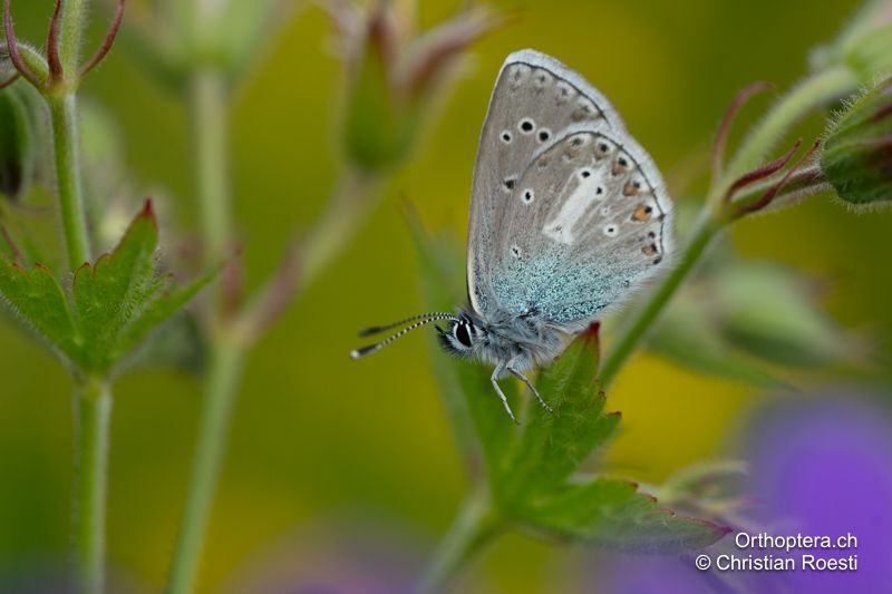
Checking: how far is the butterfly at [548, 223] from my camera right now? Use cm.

Approx. 12 cm.

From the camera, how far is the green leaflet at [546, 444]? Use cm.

Approx. 11 cm.

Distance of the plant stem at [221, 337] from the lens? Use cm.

Approx. 13 cm.

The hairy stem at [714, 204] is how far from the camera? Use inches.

Approx. 4 in.

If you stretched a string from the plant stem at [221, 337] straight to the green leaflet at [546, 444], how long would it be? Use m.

Approx. 0.03 m.

